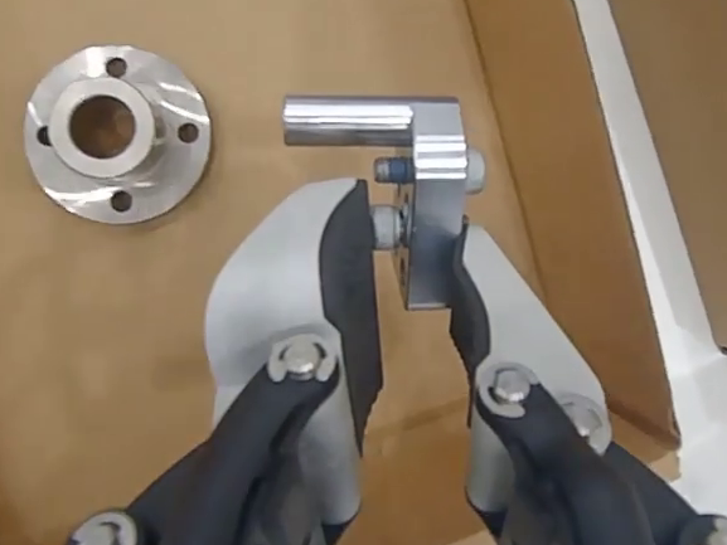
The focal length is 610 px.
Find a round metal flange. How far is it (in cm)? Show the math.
Pixel: (116, 129)
Endpoints: (24, 134), (209, 134)
Span in the image = 209 - 24 = 185 px
Physical span ≈ 5.8 cm
Depth = focal length * physical span / span in the image = 610 * 5.8 / 185 = 19.1 cm
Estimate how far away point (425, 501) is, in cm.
17.8
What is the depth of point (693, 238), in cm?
22.1
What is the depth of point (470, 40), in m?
0.21
